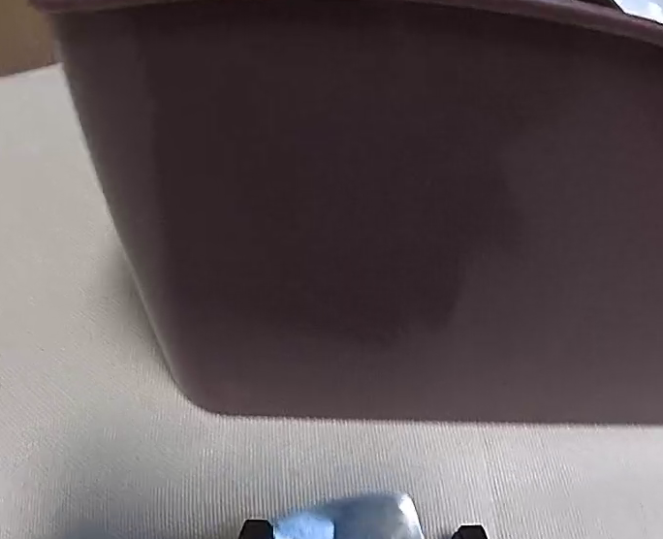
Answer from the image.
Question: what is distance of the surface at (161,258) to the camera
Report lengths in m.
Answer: I'd say 0.103 meters.

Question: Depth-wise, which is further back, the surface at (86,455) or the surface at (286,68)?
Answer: The surface at (86,455) is more distant.

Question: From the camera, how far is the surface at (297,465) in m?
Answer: I'd estimate 0.132 meters.

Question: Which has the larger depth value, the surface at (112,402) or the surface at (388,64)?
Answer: I think the surface at (112,402).

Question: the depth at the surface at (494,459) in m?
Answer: 0.133 meters.

